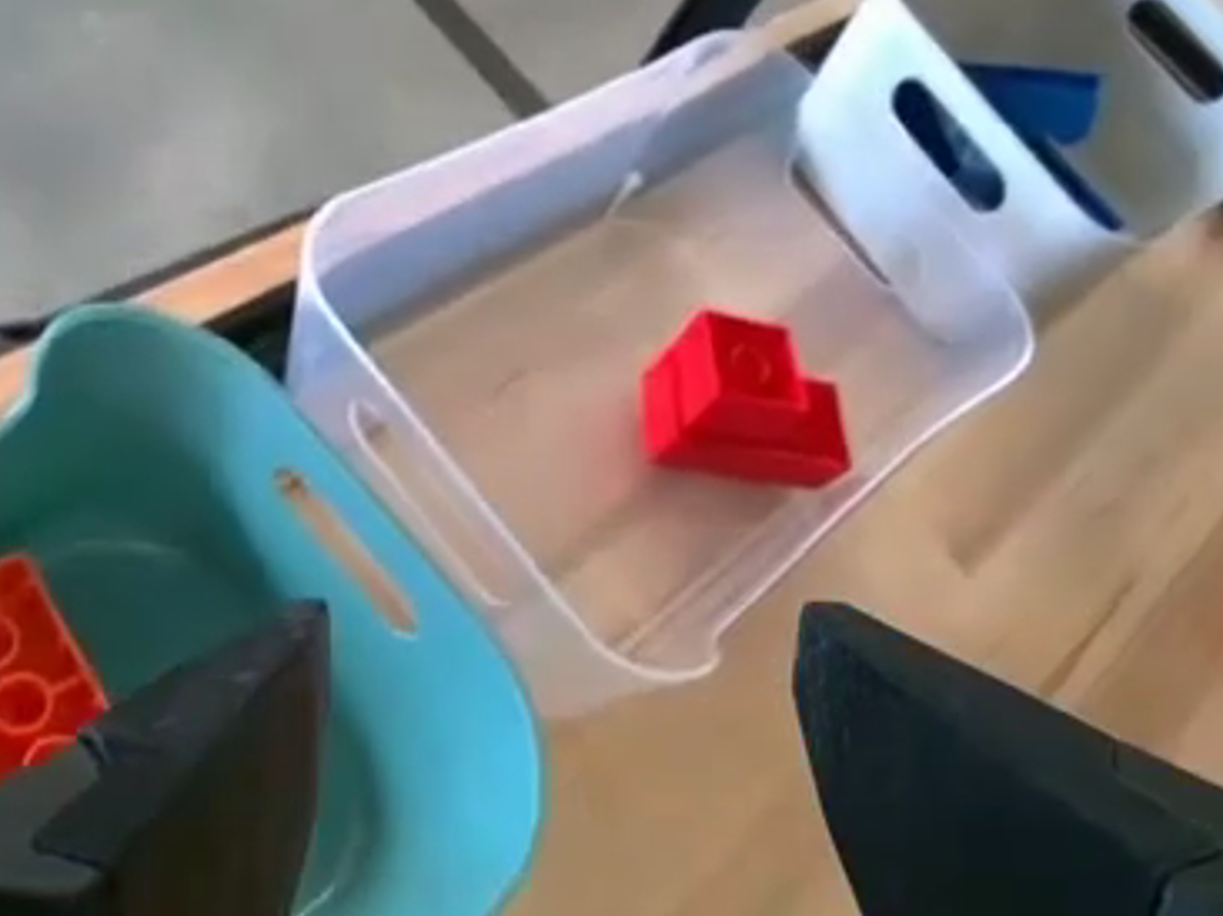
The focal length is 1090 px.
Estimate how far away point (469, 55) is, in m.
1.681
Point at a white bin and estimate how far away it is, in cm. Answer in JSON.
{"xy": [1114, 25], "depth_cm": 48.9}
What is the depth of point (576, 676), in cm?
25.5
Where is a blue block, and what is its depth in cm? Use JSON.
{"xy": [1037, 105], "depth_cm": 45.6}
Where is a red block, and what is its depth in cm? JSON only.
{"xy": [750, 402], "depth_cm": 31.6}
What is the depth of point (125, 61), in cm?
144.6
